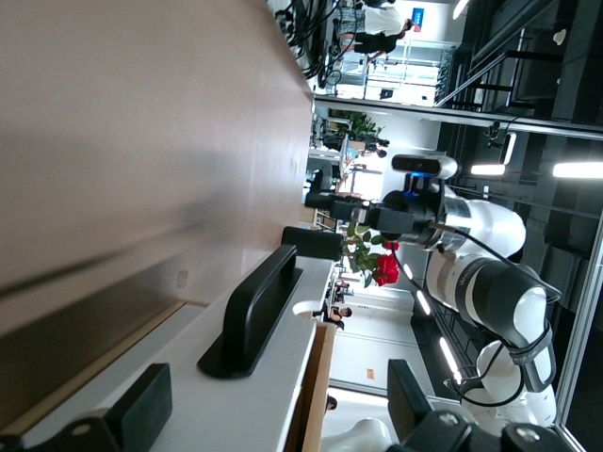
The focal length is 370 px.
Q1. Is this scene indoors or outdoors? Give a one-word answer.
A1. Indoors

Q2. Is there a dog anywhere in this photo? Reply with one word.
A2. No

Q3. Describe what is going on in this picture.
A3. The view is turned on its side and shows a large indoor workspace with people in the background and bright strip lights on a dark ceiling. A white and black robot arm is near a red rose with green leaves. A black stand sits on a white surface, and dark gripper parts show along the edge of the view.

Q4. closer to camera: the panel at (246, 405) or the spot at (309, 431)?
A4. I'd say the panel at (246, 405).

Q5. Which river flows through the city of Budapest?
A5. The Danube

